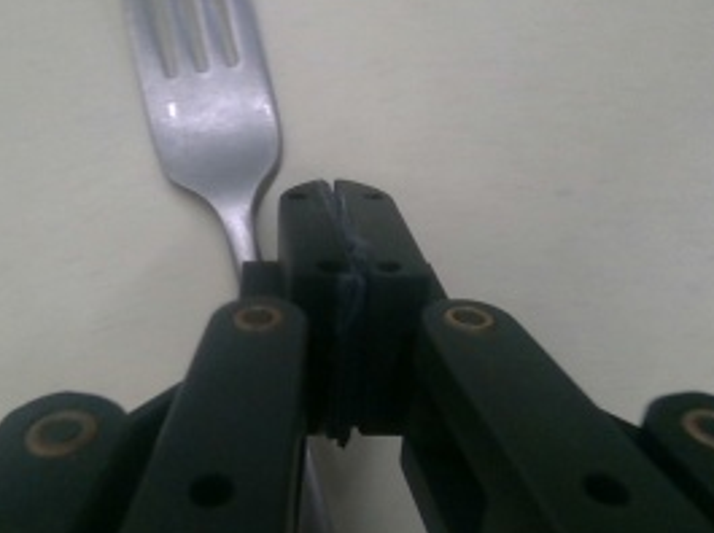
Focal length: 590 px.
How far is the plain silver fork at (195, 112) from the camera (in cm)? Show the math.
True size ≈ 2.4 cm
Endpoints: (150, 123), (273, 95)
Apparent size = √((273 − 150)² + (123 − 95)²) = 126 px
Depth = focal length × true size ÷ apparent size = 590 × 2.4 ÷ 126 = 11.2 cm
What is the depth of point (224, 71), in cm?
11.2
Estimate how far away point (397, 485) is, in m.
0.11
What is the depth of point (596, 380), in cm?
11.6
